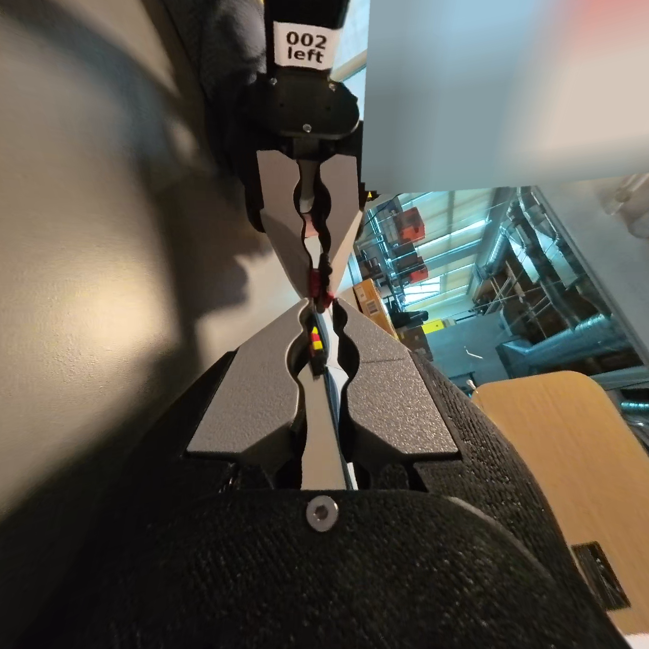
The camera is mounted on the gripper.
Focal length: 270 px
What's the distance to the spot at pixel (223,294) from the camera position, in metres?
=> 0.168 metres.
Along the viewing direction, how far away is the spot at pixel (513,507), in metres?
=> 0.054 metres.
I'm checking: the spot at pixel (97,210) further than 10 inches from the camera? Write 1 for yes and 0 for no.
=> 0
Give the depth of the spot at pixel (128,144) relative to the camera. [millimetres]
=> 135 millimetres.
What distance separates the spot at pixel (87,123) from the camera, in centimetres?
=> 11.8 centimetres.
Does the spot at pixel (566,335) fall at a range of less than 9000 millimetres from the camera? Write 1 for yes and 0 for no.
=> 1
